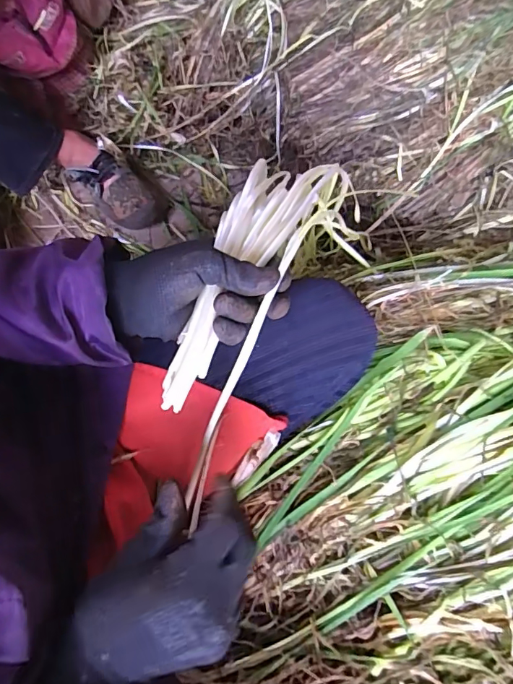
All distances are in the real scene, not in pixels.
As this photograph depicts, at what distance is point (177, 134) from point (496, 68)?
51.9 cm

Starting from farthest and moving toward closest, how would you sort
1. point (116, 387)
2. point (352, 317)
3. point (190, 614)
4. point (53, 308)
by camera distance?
point (352, 317) > point (116, 387) > point (53, 308) > point (190, 614)

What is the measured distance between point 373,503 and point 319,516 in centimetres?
5.1

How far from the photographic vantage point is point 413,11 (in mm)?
727

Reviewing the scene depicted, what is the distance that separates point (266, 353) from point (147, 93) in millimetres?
666

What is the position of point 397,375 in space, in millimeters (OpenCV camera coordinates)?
(140, 31, 490)

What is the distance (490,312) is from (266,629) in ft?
1.306

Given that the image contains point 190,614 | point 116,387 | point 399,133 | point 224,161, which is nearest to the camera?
point 190,614

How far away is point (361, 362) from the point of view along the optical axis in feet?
1.476

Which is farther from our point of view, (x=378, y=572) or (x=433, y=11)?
(x=433, y=11)

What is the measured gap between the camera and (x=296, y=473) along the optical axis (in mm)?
474

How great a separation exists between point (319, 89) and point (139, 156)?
344 millimetres

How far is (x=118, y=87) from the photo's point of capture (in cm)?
82.7

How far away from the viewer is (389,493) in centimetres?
44.4

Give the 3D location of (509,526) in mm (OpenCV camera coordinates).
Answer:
(213, 154, 428)

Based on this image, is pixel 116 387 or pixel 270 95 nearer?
pixel 116 387

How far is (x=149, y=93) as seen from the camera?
2.707 ft

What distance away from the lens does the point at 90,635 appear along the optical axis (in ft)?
0.891

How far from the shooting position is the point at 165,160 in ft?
2.729

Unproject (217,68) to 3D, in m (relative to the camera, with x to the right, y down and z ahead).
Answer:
(-0.075, -0.507, 0.806)

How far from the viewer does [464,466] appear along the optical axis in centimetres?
44.7

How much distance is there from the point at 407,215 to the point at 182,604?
647 mm

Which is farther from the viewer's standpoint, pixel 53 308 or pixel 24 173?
pixel 24 173
